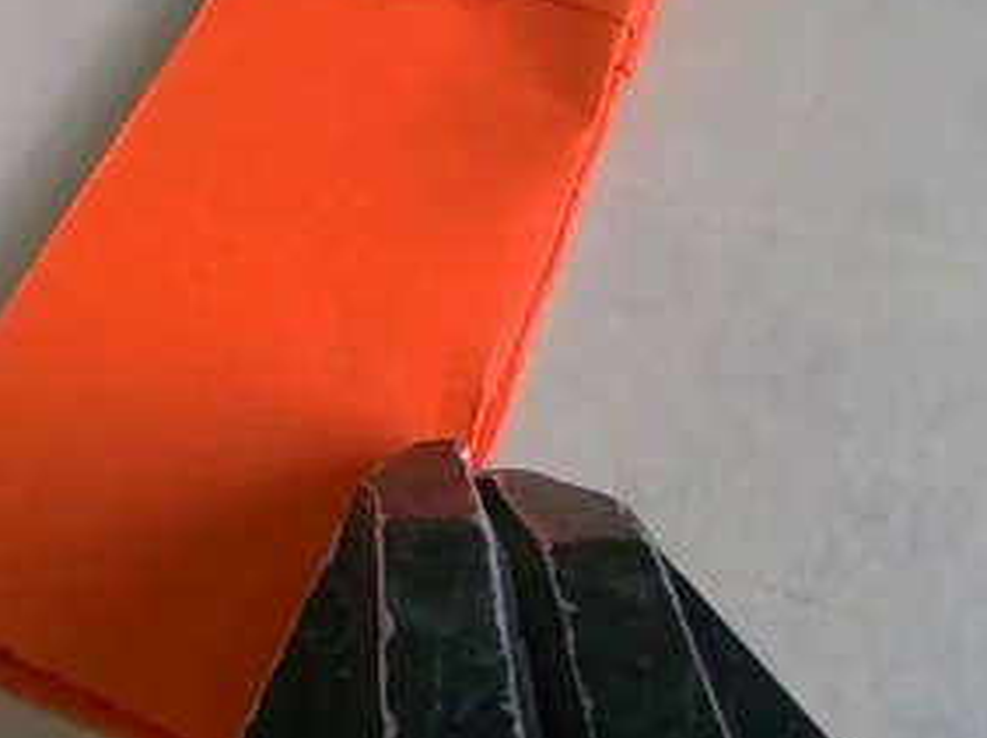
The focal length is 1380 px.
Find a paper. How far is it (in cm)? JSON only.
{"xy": [295, 278], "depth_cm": 10.9}
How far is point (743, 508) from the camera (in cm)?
10.3
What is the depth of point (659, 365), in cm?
10.8
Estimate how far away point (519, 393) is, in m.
0.104
